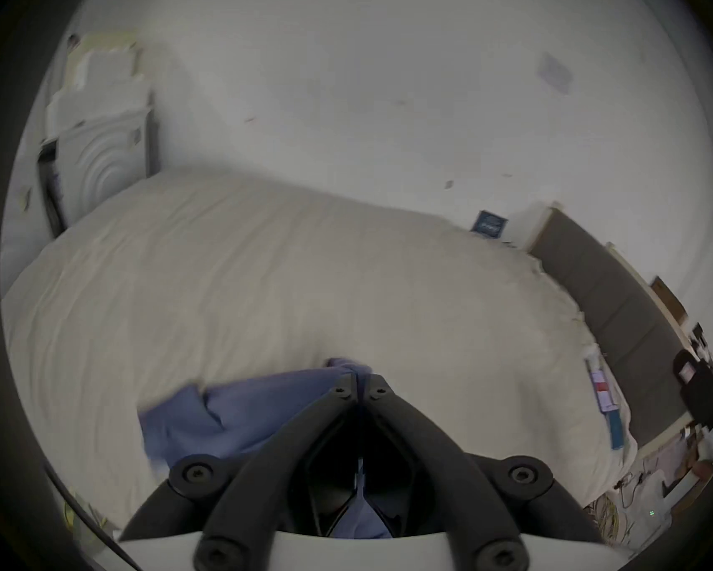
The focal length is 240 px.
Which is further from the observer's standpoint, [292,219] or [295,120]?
[295,120]

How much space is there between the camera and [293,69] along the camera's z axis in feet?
2.238

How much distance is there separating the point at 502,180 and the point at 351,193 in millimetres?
744

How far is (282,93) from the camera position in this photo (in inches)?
29.60

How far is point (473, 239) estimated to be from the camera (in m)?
0.965

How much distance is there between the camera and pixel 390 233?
2.621 ft

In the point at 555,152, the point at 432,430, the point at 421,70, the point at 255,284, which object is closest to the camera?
the point at 432,430

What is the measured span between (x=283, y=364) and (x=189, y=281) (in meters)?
0.277

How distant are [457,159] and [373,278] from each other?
2.464ft

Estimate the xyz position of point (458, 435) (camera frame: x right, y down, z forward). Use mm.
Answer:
(173, 261, 332)

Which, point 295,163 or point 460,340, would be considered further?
point 295,163

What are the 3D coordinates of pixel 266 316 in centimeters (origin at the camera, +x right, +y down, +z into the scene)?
(-16.8, 5.9, 42.2)

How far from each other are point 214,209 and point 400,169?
774mm

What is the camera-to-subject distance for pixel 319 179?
1006 mm

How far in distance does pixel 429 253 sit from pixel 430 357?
1.337 ft

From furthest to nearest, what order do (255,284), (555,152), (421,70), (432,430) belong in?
(555,152) > (421,70) > (255,284) > (432,430)

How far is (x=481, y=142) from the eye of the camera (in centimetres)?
83.0

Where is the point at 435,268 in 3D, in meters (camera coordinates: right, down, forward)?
(0.240, -0.051, 0.693)

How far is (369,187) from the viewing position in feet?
3.353

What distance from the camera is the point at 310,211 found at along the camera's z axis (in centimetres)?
78.5

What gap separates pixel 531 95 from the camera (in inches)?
24.74

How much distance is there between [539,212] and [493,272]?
656mm

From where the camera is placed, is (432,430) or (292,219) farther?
(292,219)
